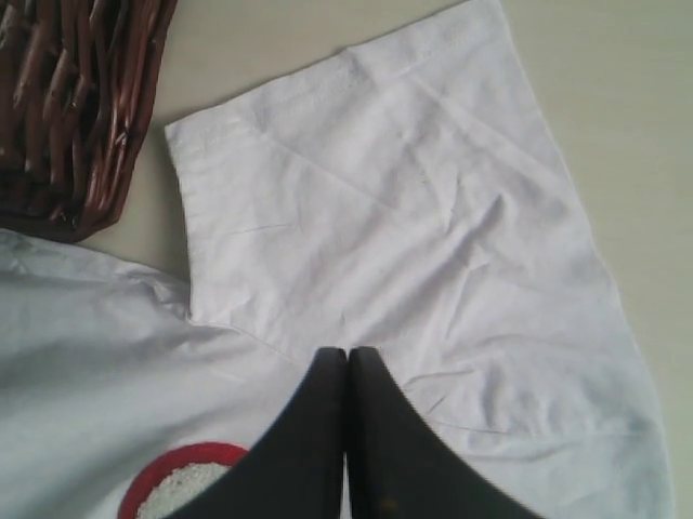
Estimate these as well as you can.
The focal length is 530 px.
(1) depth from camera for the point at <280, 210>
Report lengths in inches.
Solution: It's about 10.5 in away.
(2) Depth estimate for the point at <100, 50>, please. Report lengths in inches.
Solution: Close to 9.2 in.
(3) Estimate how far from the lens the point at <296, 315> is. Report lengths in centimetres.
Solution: Maybe 25.6 cm.
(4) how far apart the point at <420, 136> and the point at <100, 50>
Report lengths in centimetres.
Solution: It's about 15.0 cm.
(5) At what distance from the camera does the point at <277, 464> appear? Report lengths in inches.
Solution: 2.9 in or so.
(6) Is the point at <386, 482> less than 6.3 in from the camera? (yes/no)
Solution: Yes
